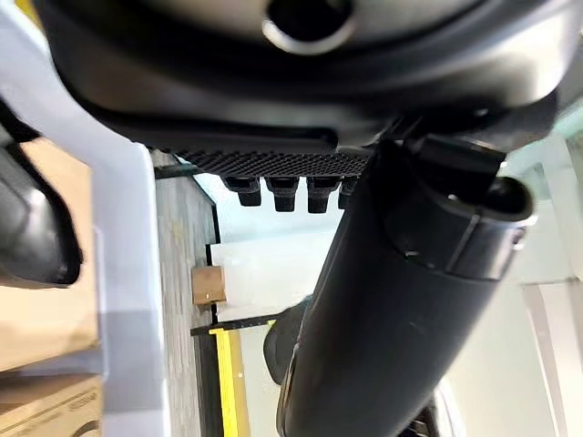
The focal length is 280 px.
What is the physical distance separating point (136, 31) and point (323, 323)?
0.069m

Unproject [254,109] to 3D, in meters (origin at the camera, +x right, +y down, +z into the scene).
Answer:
(-0.010, -0.023, 0.052)

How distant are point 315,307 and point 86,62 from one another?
0.071m

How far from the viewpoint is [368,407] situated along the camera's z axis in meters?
0.071

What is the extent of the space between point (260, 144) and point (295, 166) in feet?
0.058

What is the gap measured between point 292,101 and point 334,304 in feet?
0.150

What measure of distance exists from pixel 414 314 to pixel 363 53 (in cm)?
4.8

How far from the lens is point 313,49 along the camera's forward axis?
4.3cm

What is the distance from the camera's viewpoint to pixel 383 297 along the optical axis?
0.057m

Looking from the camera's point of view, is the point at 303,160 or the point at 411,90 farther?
the point at 303,160

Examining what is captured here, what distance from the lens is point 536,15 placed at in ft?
0.121

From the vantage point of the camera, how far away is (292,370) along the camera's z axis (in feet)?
0.282

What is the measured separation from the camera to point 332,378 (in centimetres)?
7.1

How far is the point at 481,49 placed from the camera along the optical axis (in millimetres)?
40

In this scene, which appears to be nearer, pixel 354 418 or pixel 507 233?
pixel 507 233

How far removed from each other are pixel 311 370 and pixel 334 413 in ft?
0.042

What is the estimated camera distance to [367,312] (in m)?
0.060

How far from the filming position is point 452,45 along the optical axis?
0.131 ft

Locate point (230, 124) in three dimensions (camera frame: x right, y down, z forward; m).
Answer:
(-0.015, -0.021, 0.055)

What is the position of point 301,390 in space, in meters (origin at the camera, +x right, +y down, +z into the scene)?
(-0.001, 0.046, 0.078)
